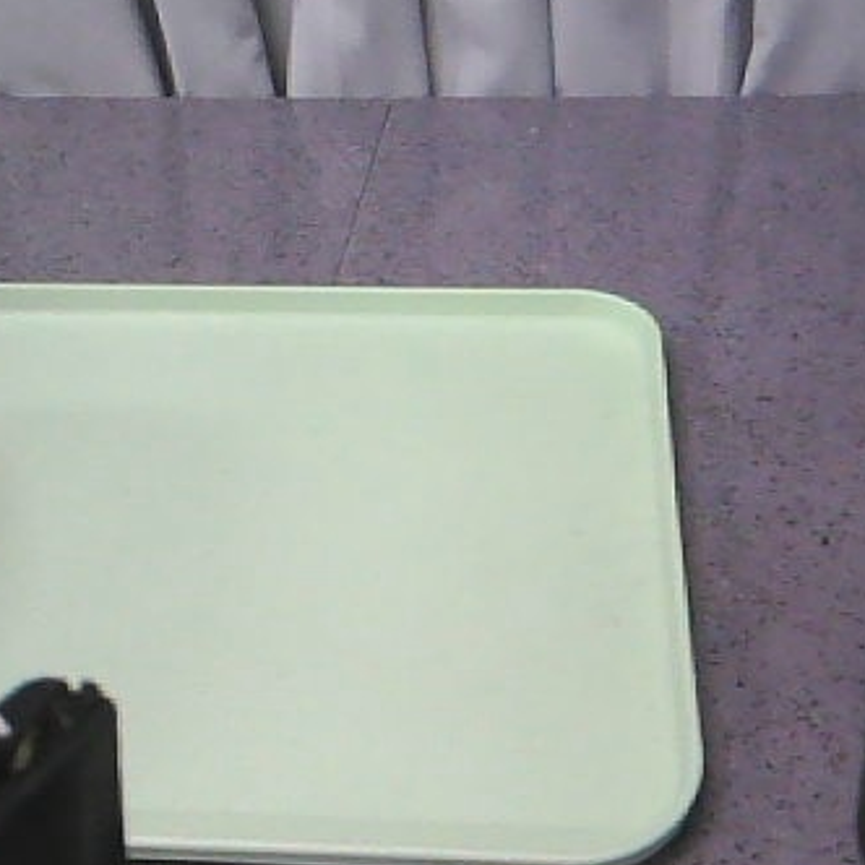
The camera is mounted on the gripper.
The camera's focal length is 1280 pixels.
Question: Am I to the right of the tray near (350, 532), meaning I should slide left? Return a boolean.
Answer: true

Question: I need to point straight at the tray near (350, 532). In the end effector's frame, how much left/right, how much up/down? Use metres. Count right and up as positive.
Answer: (-0.040, -0.116)

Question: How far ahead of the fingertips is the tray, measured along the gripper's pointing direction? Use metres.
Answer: 0.284

